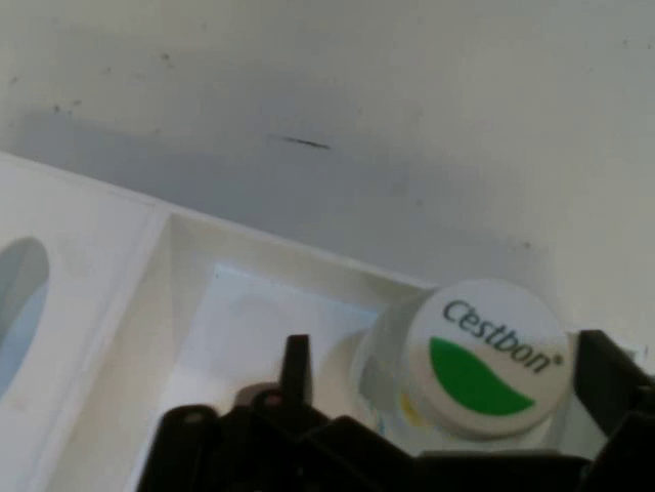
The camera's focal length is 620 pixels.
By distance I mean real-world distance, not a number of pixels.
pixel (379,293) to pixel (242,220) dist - 103 mm
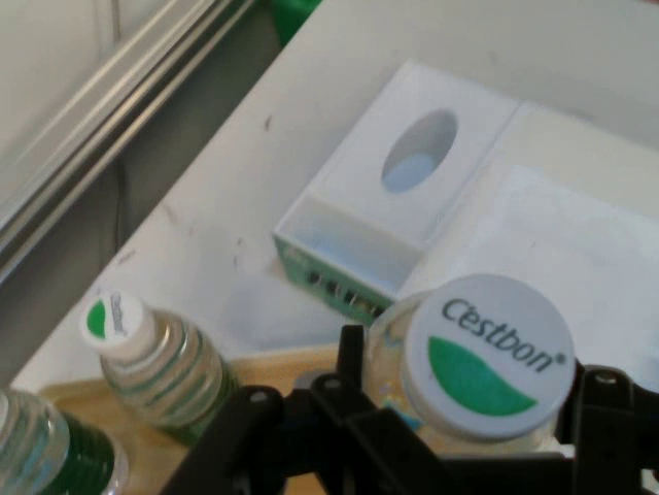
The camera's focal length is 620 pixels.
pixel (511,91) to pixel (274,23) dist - 428 mm
